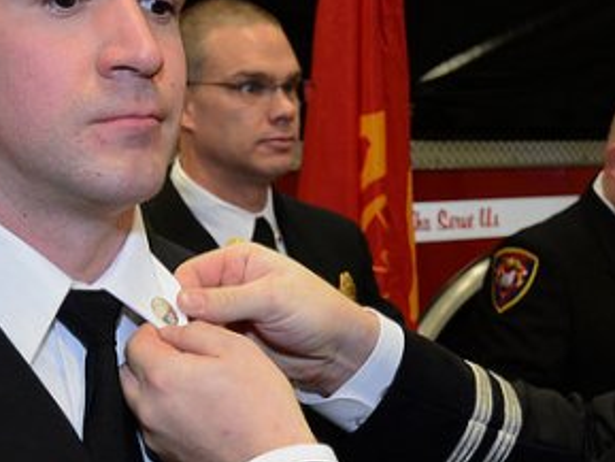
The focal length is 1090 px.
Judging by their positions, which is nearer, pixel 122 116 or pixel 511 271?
pixel 122 116

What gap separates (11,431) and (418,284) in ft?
10.3

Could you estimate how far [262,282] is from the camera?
5.13ft

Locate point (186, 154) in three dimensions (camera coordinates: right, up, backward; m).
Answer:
(-0.37, 0.24, -3.42)

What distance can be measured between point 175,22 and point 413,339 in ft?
2.02

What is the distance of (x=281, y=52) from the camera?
3419 millimetres

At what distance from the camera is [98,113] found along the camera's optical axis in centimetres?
137

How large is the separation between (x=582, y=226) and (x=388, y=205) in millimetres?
651

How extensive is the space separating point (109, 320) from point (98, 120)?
0.26 meters

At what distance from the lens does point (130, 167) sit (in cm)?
138

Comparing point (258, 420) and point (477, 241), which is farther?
point (477, 241)

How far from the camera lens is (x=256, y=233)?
3.29 meters

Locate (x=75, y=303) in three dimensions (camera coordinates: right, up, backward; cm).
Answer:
(-29, -9, -142)

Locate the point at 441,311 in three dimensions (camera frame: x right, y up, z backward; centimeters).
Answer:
(50, -30, -404)

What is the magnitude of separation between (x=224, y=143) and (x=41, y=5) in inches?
74.0

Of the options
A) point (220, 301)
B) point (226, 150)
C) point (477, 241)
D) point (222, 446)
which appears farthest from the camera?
point (477, 241)

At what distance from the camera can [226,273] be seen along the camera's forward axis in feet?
5.22

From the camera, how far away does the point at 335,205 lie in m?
3.68

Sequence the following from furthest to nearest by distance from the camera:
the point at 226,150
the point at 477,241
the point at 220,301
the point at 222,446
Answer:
the point at 477,241 > the point at 226,150 > the point at 220,301 > the point at 222,446

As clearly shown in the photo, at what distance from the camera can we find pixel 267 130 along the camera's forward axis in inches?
129

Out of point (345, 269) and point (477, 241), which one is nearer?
point (345, 269)

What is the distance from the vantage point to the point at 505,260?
11.4ft

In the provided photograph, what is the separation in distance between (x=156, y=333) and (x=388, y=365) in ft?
1.48
